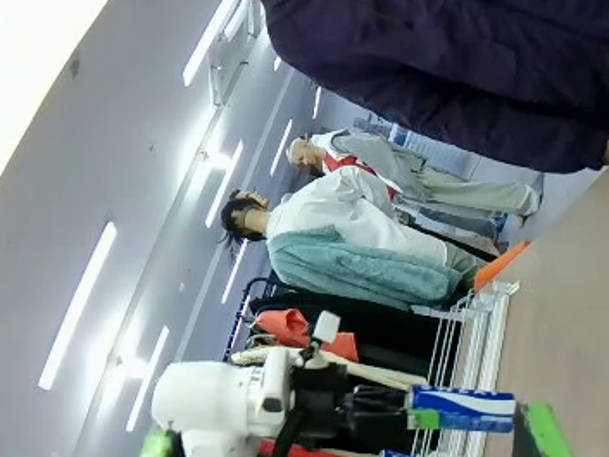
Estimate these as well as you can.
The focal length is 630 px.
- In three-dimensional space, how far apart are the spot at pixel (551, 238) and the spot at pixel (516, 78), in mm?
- Around 331mm.
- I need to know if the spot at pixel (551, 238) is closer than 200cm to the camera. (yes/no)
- yes
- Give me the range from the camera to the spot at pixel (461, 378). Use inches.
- Estimated at 49.7in.
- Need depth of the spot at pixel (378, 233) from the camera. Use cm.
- That's 213.8cm.
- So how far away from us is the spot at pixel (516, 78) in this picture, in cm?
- 78.4cm.
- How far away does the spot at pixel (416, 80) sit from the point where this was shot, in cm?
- The spot at pixel (416, 80) sits about 85.1cm away.
